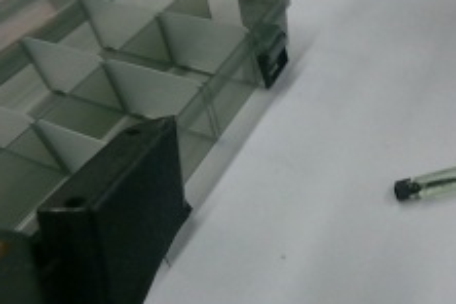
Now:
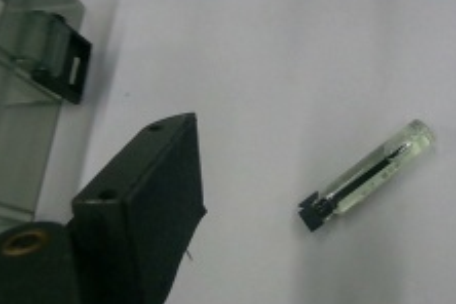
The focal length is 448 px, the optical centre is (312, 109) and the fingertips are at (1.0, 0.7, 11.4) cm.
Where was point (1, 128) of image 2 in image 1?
[221, 91]
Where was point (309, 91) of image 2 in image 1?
[421, 124]
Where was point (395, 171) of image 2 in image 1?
out of view
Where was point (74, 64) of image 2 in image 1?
[275, 67]
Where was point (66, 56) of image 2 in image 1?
[277, 57]
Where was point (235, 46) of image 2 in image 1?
[378, 88]
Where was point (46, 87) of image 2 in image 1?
[260, 69]
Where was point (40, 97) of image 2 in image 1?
[249, 77]
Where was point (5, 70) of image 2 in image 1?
[247, 49]
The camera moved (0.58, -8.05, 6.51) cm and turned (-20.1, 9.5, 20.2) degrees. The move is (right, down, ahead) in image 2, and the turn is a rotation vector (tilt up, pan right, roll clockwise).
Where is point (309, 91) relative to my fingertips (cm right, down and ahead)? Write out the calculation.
Match in image 1: (421, 124)
Lens distortion: small
With the camera's turn undone = (421, 124) rotated by (20.1, -9.5, -20.2) degrees = (320, -61)
Parallax in y = -61 − 91 = -152 px
Pixels from centre = -61 − 109 = -170 px
Depth = (focal length × move down − pixels from centre × move ahead) ÷ parallax = (448 × (-8.05) − (-170) × 6.51) ÷ (-152) = (-3606.4 − (-1106.7)) ÷ (-152) = -2499.7 ÷ (-152) = 16.4 cm
Right of the camera = (x − centre x) × depth ÷ focal length = (309 − 312) × 16.4 ÷ 448 = -0.1 cm
Down from the camera = (y − centre y) × depth ÷ focal length = (91 − 109) × 16.4 ÷ 448 = -0.7 cm
From the fingertips = (right, down, depth) − fingertips = (-0.1, -0.7, 16.4) − (1.0, 0.7, 11.4) = (-1.1, -1.4, 5.0) cm
Between the fingers? no
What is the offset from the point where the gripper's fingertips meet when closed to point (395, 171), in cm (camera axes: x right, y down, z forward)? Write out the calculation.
Match in image 1: out of view, so can't triangulate
Depth by eye ≈ 15.1 cm
Right of the camera = (x − centre x) × depth ÷ focal length = (395 − 312) × 15.1 ÷ 448 = 2.8 cm
Down from the camera = (y − centre y) × depth ÷ focal length = (171 − 109) × 15.1 ÷ 448 = 2.1 cm
From the fingertips = (right, down, depth) − fingertips = (2.8, 2.1, 15.1) − (1.0, 0.7, 11.4) = (1.8, 1.4, 3.7) cm
Between the fingers? no
